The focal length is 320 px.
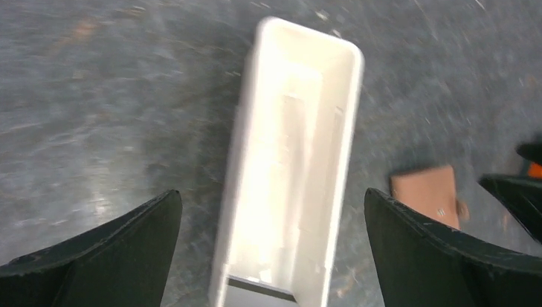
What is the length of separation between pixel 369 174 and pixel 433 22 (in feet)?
0.70

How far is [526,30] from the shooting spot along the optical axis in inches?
18.30

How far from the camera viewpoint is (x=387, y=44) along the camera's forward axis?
0.38 metres

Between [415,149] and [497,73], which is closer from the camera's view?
[415,149]

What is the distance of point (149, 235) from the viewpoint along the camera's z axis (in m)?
0.11

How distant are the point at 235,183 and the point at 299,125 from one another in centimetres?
10.2

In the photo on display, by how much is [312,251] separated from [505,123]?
355mm

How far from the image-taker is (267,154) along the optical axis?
326 mm

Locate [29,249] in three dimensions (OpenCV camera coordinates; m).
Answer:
(-0.194, 0.077, 0.257)

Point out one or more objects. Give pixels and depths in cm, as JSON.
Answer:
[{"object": "tray", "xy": [290, 170], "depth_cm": 33.5}]

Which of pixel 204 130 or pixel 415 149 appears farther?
pixel 415 149

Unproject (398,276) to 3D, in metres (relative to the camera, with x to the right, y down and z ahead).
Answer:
(0.043, 0.041, 0.106)

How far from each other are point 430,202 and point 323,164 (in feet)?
0.51

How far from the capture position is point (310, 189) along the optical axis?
32.9 cm

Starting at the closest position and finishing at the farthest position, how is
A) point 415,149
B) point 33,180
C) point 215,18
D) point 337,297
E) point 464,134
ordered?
point 33,180
point 215,18
point 337,297
point 415,149
point 464,134

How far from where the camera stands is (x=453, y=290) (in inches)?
2.88

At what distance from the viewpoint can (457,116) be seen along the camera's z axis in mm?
416

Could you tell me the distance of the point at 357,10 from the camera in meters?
0.36
